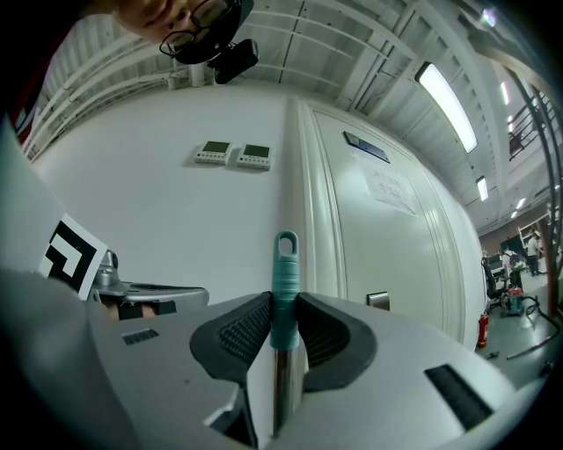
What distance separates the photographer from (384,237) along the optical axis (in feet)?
1.131

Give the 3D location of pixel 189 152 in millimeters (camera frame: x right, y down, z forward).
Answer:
(-268, -206, 300)

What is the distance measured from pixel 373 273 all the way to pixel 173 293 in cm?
38.4

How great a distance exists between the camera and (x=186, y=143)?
1.024 feet

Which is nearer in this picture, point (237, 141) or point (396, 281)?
point (396, 281)

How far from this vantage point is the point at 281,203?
29.9 centimetres

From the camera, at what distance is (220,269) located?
0.707ft

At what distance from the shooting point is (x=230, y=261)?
0.738 feet

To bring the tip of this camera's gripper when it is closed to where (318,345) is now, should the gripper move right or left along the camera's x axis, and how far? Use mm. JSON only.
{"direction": "right", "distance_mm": 29}

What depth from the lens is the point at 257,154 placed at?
32.8 cm

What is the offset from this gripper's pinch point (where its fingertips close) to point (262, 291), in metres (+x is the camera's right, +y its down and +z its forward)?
(-0.032, 0.063, 0.112)

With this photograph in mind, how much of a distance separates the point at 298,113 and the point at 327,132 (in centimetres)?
15.8

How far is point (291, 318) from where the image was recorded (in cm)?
9.6

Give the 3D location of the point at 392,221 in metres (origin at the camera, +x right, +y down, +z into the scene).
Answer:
(0.374, -0.016, 0.387)

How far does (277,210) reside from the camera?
0.951 feet

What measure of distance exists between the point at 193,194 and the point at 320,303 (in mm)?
311

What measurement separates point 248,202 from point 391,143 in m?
1.131

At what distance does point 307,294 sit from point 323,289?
0.545ft

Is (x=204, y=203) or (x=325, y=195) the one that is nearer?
(x=204, y=203)

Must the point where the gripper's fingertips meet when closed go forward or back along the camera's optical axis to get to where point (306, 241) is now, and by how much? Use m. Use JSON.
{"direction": "forward", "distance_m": 0.160}

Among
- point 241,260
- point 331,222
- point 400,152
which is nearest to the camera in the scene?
point 241,260

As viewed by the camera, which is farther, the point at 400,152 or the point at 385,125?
the point at 385,125

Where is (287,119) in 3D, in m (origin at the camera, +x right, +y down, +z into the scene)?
(0.011, -0.451, 0.480)

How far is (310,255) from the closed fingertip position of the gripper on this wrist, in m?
0.160

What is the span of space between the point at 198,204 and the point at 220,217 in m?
0.060

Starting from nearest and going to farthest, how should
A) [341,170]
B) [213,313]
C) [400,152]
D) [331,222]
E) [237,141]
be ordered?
[213,313] < [331,222] < [237,141] < [341,170] < [400,152]

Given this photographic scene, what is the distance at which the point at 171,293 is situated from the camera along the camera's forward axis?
3.68 inches
